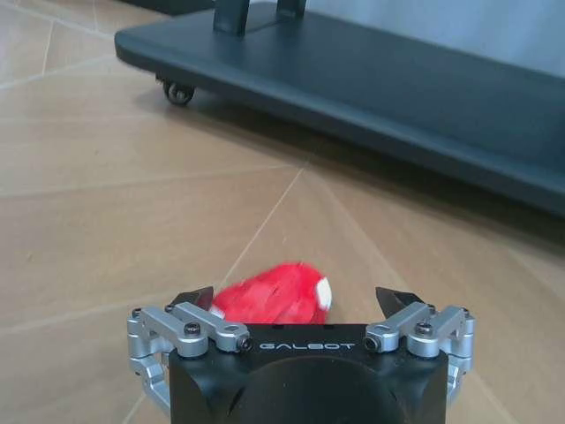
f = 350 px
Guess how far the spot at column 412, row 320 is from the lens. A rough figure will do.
14 cm
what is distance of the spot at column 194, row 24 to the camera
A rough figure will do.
47 cm
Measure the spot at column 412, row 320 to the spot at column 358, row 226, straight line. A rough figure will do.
20 cm
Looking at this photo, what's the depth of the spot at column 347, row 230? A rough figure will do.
33 cm
